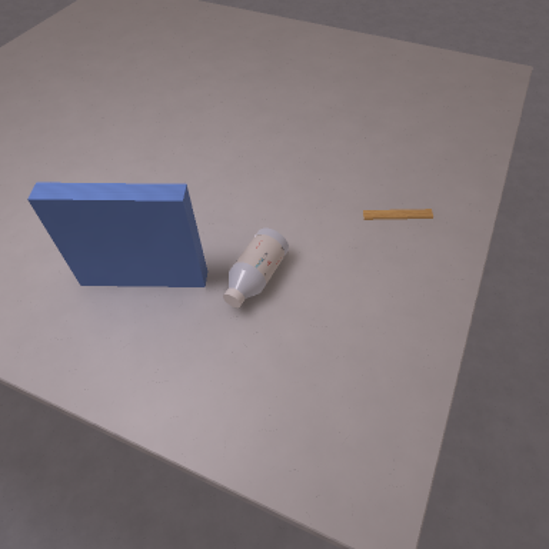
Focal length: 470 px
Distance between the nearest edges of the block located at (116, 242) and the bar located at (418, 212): 29.0 cm
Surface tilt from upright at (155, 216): 0 degrees
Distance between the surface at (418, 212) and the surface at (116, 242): 51.0 cm
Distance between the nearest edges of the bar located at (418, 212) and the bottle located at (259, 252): 16.1 cm
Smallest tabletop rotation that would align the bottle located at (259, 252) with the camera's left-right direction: 62 degrees
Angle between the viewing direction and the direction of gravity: 38 degrees
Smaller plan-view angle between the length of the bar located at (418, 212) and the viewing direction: 87 degrees
